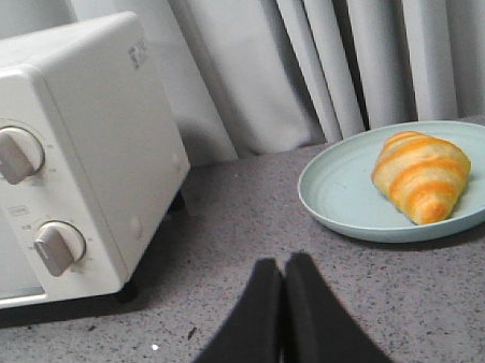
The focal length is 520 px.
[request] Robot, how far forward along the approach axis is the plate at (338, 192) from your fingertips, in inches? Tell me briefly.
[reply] About 14.2 inches along the axis.
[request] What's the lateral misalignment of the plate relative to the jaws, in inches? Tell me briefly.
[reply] From here, 2.2 inches right.
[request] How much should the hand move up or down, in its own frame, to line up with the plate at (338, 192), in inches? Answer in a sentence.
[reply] Shift 5.6 inches down.
